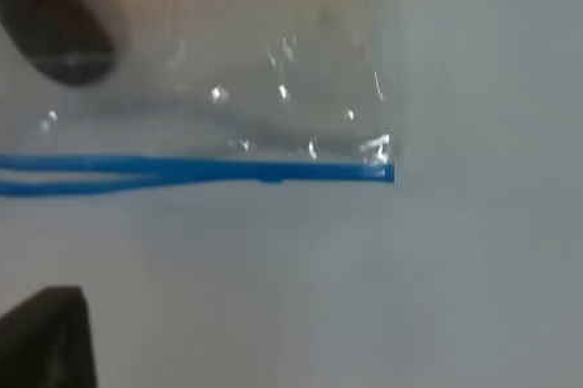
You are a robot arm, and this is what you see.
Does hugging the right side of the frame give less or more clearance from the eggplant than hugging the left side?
More
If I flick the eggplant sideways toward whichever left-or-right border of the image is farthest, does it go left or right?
Right
